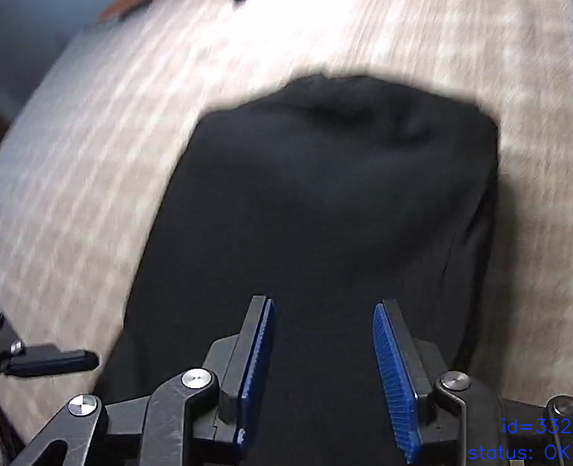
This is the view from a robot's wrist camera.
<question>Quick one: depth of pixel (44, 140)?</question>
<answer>409 mm</answer>
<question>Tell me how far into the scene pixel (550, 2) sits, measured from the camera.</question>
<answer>198 mm</answer>
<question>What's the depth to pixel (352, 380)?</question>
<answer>147 mm</answer>
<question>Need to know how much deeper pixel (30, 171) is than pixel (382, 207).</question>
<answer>228 mm</answer>
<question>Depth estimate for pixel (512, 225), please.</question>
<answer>159 mm</answer>
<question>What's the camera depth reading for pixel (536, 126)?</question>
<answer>172 mm</answer>
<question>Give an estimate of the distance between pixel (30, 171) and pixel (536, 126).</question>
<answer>506 mm</answer>
